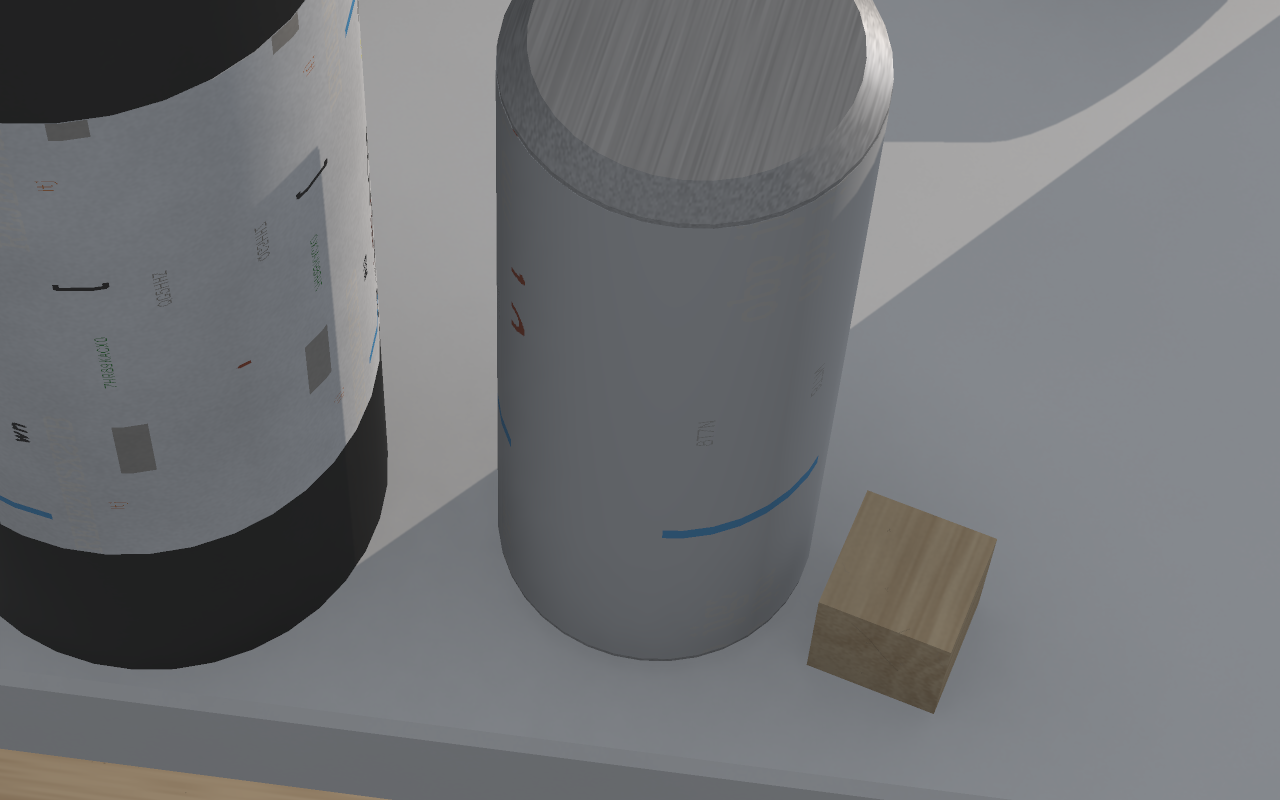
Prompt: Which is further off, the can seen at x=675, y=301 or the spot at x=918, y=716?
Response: the spot at x=918, y=716

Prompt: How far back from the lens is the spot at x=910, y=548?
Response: about 484 mm

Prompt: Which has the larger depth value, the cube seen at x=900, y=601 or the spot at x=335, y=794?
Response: the spot at x=335, y=794

